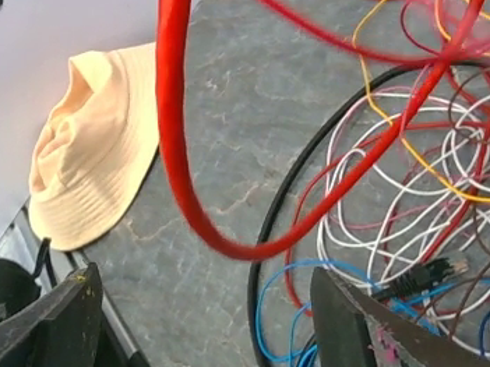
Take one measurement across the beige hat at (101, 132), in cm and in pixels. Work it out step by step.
Real span ≈ 25.4 cm
Edges: (57, 247), (135, 47)
Span in the image = sqrt((135 - 57)^2 + (247 - 47)^2) = 215 px
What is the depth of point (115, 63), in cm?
63.8
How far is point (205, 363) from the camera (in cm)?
41.0
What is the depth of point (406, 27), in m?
0.410
